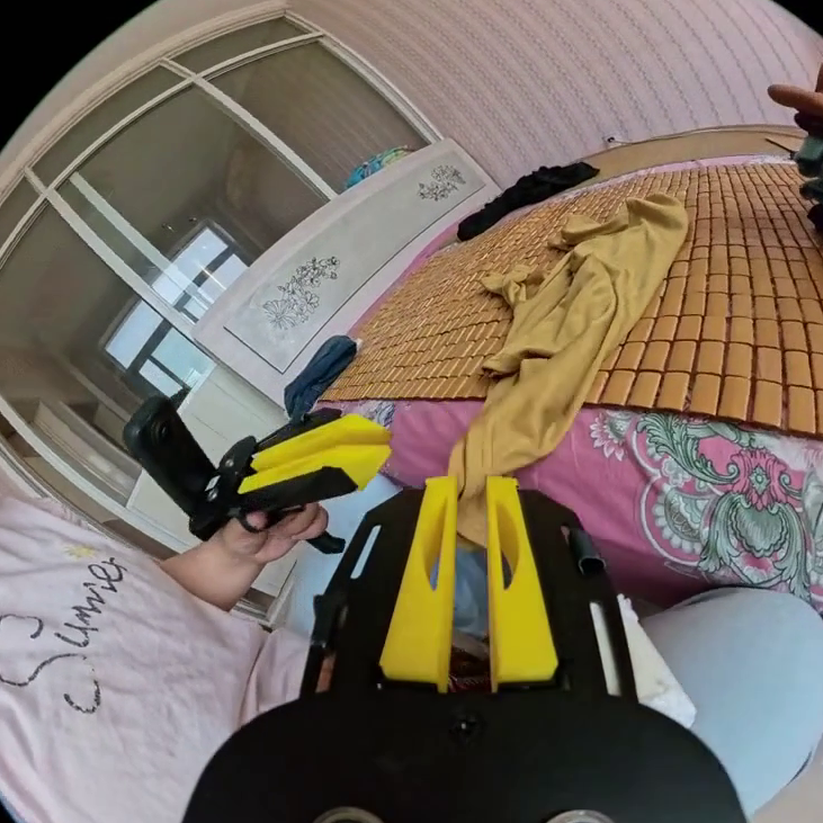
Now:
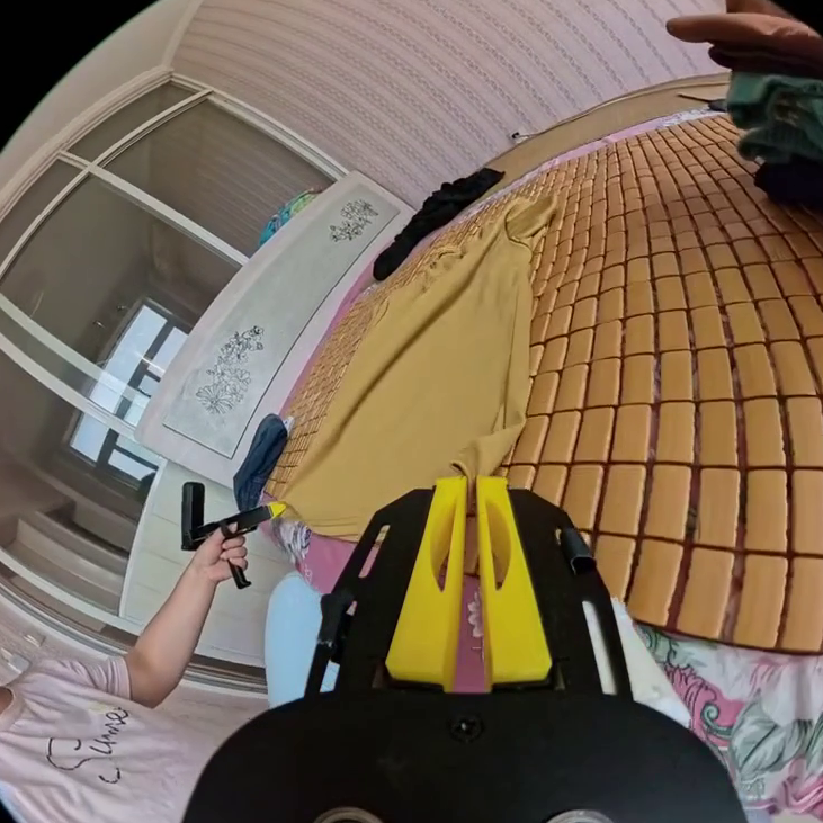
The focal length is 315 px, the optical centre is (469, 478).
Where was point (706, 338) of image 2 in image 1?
[762, 292]
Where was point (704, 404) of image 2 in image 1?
[760, 321]
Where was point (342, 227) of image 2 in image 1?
[430, 187]
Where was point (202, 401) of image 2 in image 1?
[267, 313]
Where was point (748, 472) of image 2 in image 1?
[787, 353]
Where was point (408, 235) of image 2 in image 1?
[500, 205]
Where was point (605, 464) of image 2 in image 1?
[699, 342]
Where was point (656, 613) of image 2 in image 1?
[741, 413]
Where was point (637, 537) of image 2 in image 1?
[724, 376]
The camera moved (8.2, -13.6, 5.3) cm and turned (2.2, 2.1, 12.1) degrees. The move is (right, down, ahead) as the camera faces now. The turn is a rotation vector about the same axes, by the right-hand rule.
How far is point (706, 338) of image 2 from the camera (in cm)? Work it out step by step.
Same point in image 1: (762, 292)
Lens distortion: too large to triangulate
Depth by eye ≈ 15.1 cm
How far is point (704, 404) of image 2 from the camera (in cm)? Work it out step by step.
Same point in image 1: (760, 321)
Lens distortion: too large to triangulate
Depth by eye ≈ 14.0 cm
